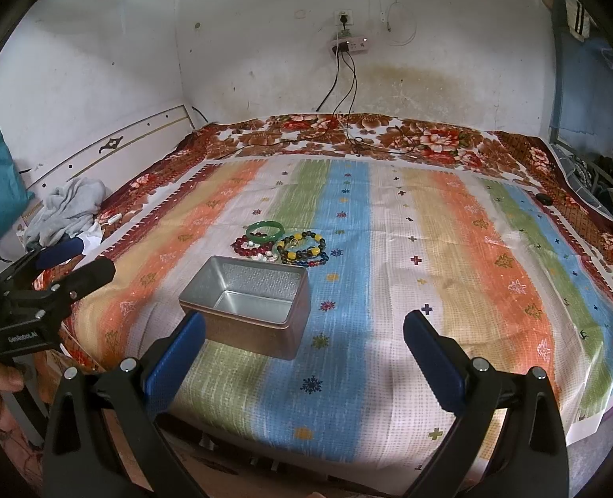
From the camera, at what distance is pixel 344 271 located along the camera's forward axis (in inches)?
15.00

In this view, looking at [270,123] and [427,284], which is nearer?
[427,284]

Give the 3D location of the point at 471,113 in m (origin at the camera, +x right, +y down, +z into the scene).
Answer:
(0.818, -0.666, 0.857)

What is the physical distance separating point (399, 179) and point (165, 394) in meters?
0.708

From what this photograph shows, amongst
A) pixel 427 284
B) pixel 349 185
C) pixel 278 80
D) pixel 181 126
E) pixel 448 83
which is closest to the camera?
pixel 427 284

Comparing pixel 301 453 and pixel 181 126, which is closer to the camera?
pixel 301 453

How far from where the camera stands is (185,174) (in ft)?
2.624

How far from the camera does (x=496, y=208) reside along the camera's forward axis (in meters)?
0.507

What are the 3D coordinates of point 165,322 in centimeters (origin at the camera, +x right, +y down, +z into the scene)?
(-20.8, 10.9, 30.5)

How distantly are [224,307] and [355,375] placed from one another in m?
0.204

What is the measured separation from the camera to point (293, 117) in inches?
43.87

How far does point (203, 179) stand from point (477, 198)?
2.831 ft

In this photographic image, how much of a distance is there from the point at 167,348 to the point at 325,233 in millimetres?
404

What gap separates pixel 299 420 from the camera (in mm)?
211

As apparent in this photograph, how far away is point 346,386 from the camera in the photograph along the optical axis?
0.232 meters

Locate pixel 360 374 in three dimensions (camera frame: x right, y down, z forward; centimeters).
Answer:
(6.0, 14.0, 24.1)

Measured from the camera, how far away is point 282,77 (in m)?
1.011

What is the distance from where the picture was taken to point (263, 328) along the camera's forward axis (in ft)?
0.781

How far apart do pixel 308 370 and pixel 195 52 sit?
1601 millimetres

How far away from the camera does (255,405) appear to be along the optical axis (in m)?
0.223

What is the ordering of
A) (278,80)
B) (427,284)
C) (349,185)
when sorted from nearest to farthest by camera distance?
(427,284), (349,185), (278,80)

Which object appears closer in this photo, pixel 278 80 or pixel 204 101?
pixel 278 80

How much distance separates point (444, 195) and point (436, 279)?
325 mm
